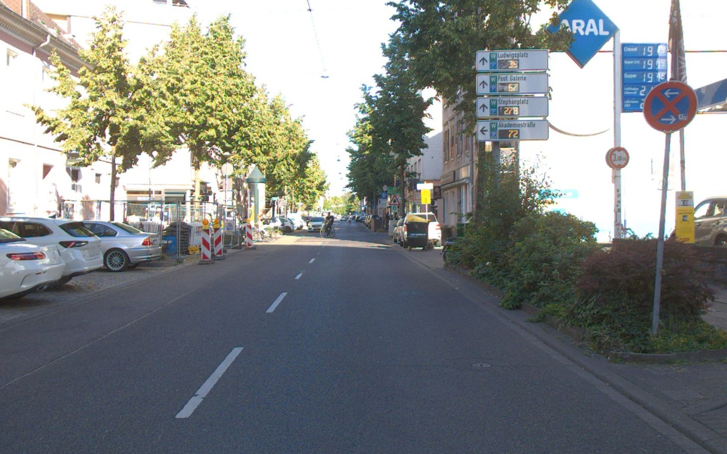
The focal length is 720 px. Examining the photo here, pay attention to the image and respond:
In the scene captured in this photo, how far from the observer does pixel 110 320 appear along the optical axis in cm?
1116

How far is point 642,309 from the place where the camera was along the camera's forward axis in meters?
8.53

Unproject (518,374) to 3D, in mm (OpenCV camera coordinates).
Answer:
(1546, 1398, 7194)

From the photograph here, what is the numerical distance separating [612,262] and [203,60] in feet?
94.6

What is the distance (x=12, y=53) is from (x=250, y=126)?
1279 cm

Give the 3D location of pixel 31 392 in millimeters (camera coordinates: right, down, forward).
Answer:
(-3055, 1454, 6699)

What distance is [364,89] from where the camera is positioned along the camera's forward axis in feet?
150

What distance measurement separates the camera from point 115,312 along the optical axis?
1218 centimetres

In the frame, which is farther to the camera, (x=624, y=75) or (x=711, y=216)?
(x=624, y=75)

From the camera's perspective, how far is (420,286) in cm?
1593

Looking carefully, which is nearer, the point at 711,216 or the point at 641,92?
the point at 711,216

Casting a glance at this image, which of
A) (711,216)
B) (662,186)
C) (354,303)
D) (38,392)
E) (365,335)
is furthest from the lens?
(662,186)

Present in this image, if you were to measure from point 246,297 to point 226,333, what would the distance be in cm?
450

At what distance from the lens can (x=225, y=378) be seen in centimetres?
696

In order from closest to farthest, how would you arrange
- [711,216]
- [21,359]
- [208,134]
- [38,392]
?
1. [38,392]
2. [21,359]
3. [711,216]
4. [208,134]

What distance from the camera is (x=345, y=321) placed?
1058 centimetres

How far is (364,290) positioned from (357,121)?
31.3 meters

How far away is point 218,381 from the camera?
6.77 m

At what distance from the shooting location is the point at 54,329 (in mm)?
10430

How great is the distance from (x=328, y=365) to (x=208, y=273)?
544 inches

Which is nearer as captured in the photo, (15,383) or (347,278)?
(15,383)

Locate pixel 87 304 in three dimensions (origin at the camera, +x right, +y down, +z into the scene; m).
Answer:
(-5.14, 1.37, 13.50)

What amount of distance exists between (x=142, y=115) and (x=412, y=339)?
16.0 m
